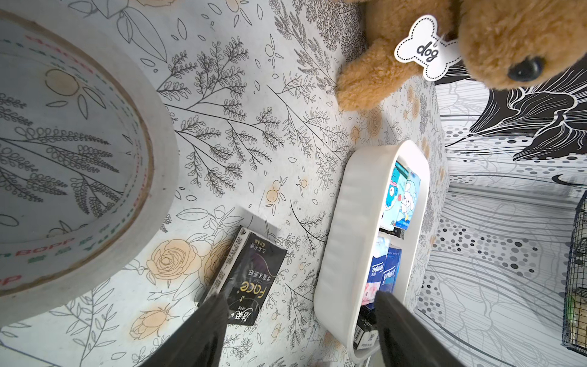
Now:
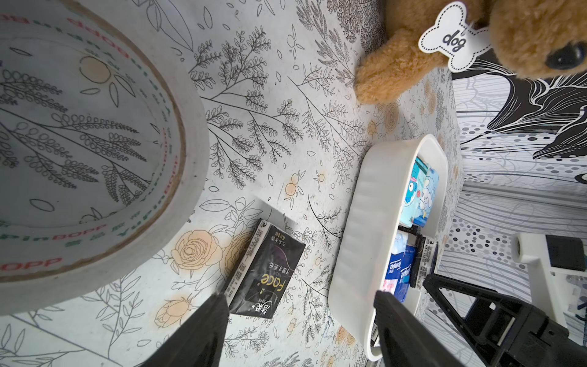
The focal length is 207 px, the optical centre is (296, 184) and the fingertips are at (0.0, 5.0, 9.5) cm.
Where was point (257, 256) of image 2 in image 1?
[236, 264]
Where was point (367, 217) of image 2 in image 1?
[350, 221]
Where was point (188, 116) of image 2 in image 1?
[155, 130]
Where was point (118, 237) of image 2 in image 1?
[84, 251]
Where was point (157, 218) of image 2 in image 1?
[124, 231]
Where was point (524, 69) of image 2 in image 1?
[490, 81]
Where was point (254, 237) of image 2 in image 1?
[234, 245]
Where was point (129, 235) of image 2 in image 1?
[95, 250]
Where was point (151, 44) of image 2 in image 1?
[114, 61]
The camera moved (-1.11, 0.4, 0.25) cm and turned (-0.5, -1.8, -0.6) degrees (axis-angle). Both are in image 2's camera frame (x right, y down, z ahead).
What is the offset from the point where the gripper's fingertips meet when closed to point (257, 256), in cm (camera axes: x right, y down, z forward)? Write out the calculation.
Same point in image 1: (236, 264)
Lens distortion: small
Corrected for the turn = (236, 264) rotated by (0.5, 1.8, 0.6) degrees = (242, 261)
Parallax in x = 242 - 257 = -15 px
Pixels from centre = 242 - 296 = -54 px
Depth = (focal length * move right - pixels from centre * move ahead) / parallax = (207 * (-1.11) - (-54) * 0.25) / (-15) = (-229.77 - (-13.5)) / (-15) = -216.27 / (-15) = 14.4 cm
Right of the camera: about -2.7 cm
Down from the camera: about 4.7 cm
Offset = (right, down, depth) - fingertips = (-2.7, 4.7, 14.4) - (0.0, 5.0, 9.5) = (-2.7, -0.3, 4.9) cm
Between the fingers? no
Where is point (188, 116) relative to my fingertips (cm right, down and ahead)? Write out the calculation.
Same point in image 1: (155, 130)
Lens distortion: small
Corrected for the turn = (155, 130) rotated by (0.5, 1.8, 0.6) degrees = (165, 128)
Parallax in x = 165 - 188 = -23 px
Pixels from centre = 165 - 296 = -131 px
Depth = (focal length * move right - pixels from centre * move ahead) / parallax = (207 * (-1.11) - (-131) * 0.25) / (-23) = (-229.77 - (-32.75)) / (-23) = -197.02 / (-23) = 8.6 cm
Right of the camera = (x - centre x) * depth / focal length = (188 - 296) * 8.6 / 207 = -4.5 cm
Down from the camera = (y - centre y) * depth / focal length = (116 - 184) * 8.6 / 207 = -2.8 cm
Offset = (right, down, depth) - fingertips = (-4.5, -2.8, 8.6) - (0.0, 5.0, 9.5) = (-4.5, -7.8, -0.9) cm
Between the fingers? no
